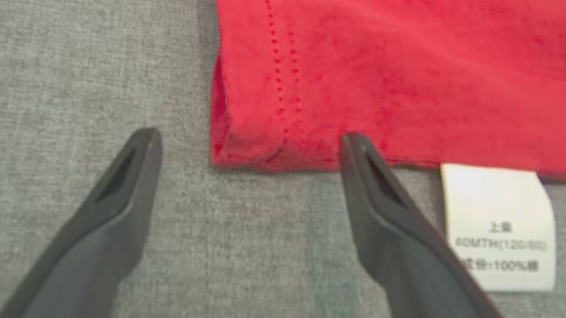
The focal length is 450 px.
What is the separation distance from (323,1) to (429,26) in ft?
0.115

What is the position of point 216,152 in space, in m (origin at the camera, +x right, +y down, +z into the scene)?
(-0.015, -0.002, 0.101)

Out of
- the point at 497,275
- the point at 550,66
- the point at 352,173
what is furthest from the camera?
the point at 550,66

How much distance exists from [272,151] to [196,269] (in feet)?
0.101

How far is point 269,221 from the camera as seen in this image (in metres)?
0.103

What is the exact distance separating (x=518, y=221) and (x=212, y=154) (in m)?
0.077

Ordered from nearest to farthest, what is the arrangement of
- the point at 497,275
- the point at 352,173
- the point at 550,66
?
1. the point at 352,173
2. the point at 497,275
3. the point at 550,66

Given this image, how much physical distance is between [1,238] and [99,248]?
0.030 m

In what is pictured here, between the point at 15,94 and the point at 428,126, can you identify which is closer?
the point at 15,94

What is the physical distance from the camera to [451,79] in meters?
0.120

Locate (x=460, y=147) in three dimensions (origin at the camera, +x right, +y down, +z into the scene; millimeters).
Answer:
(45, -3, 120)

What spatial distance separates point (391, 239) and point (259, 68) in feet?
0.158

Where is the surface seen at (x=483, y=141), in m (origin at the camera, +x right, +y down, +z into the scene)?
(0.052, -0.005, 0.121)

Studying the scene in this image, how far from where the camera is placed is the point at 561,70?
5.54 inches

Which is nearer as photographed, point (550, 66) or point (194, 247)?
point (194, 247)

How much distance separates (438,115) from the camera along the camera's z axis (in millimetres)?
118

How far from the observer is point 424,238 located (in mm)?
79

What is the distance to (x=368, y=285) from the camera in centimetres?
10.5

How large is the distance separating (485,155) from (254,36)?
67 millimetres

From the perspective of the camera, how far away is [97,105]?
0.100m

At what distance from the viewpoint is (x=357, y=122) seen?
11.1cm

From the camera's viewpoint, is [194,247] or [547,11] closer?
[194,247]

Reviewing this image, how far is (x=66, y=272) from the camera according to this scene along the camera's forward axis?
6.6cm
